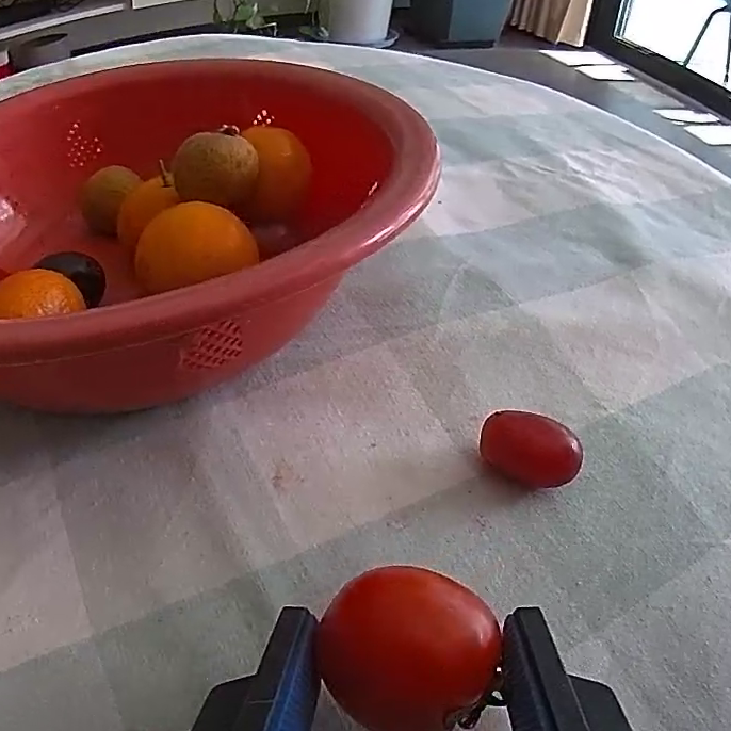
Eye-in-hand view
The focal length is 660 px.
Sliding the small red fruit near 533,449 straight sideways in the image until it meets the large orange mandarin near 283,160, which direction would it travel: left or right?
left
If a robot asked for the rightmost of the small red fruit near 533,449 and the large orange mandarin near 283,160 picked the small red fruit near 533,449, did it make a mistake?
no
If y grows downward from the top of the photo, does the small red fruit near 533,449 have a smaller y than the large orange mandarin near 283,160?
no
